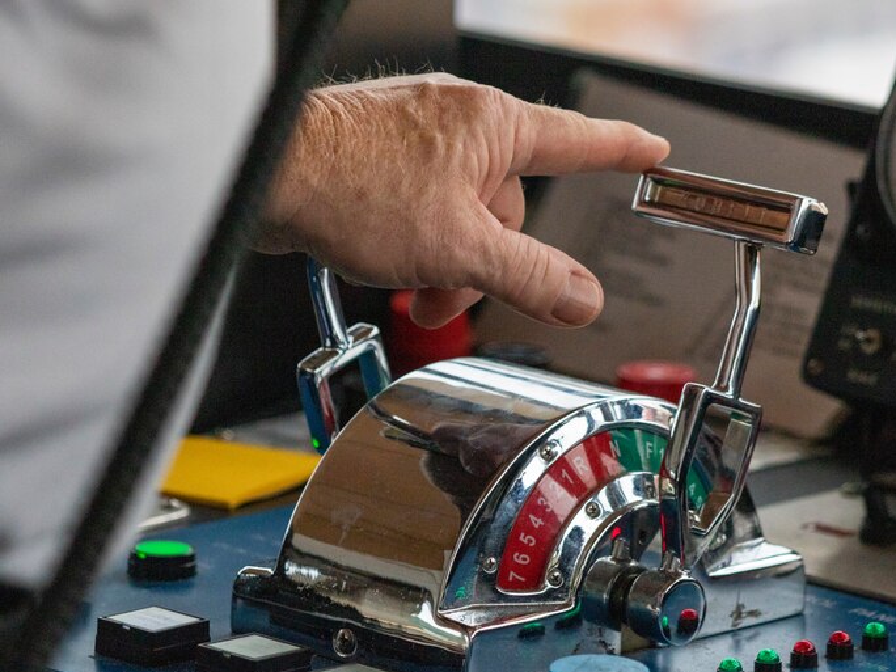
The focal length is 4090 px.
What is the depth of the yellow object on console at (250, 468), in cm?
179.3
